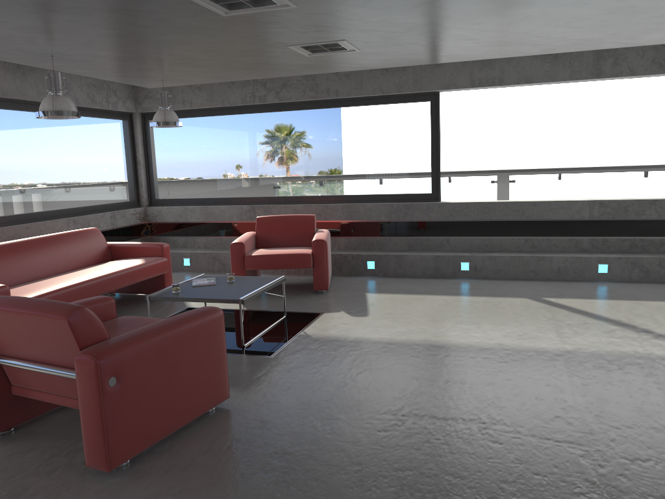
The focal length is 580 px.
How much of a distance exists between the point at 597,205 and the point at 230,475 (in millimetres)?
6103

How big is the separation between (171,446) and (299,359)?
1.54m

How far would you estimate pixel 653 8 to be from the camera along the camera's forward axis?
4.43 metres

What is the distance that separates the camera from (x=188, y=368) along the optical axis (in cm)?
344

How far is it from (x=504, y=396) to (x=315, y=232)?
4272mm

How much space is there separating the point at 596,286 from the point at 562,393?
3.45 metres

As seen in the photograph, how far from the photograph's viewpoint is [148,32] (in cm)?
458

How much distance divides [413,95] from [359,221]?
189cm

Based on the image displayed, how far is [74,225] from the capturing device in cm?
779

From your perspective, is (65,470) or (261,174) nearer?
(65,470)

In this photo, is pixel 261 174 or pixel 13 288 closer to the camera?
pixel 13 288

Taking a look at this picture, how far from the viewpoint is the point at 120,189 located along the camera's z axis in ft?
29.3

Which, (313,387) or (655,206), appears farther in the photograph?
(655,206)

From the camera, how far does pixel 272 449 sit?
3.21m

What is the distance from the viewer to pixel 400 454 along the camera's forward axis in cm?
310

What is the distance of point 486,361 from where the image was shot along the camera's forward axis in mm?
4453

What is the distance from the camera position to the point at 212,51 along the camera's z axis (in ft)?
17.8

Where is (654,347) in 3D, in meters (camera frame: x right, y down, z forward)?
(2.58, 0.79, 4.62)

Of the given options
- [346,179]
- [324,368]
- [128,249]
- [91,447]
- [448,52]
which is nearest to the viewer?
[91,447]

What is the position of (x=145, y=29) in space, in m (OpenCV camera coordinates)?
(-1.46, -1.71, 4.47)

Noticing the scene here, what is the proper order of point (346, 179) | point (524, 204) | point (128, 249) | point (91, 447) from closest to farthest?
point (91, 447)
point (128, 249)
point (524, 204)
point (346, 179)

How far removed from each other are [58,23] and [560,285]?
5.85m

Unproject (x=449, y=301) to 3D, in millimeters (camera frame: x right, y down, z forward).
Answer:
(1298, 572, 6375)
